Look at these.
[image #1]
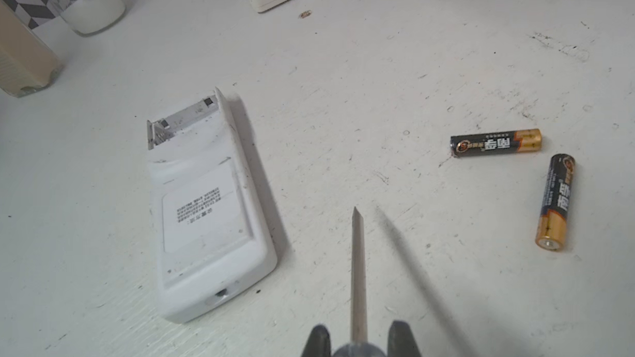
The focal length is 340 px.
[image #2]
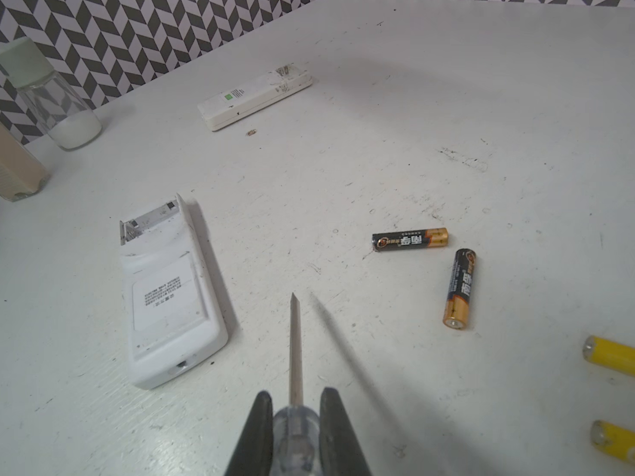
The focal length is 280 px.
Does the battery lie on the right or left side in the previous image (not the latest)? right
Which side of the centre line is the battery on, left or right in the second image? right
